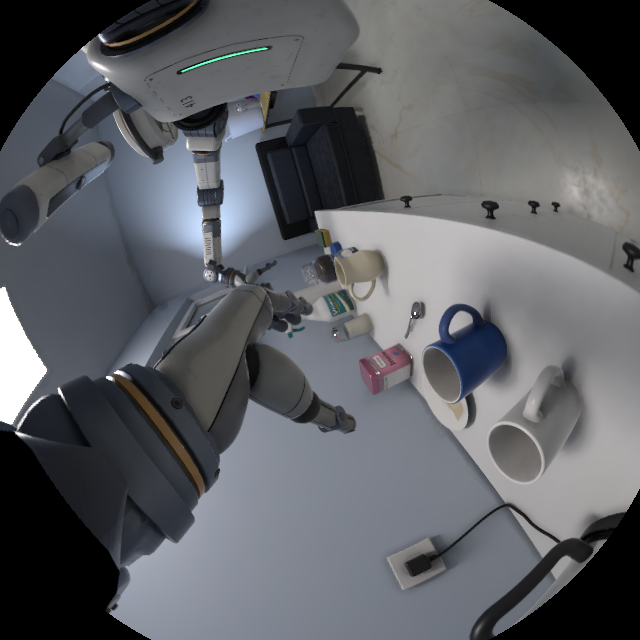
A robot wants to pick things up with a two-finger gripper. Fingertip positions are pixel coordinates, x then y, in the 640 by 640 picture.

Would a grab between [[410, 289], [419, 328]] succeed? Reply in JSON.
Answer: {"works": true}

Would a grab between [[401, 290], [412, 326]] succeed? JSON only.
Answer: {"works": false, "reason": "misses"}

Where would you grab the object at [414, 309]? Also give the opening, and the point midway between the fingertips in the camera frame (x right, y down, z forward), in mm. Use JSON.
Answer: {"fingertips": [[411, 298], [421, 322]], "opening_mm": 52, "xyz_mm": [189, -19, 397]}

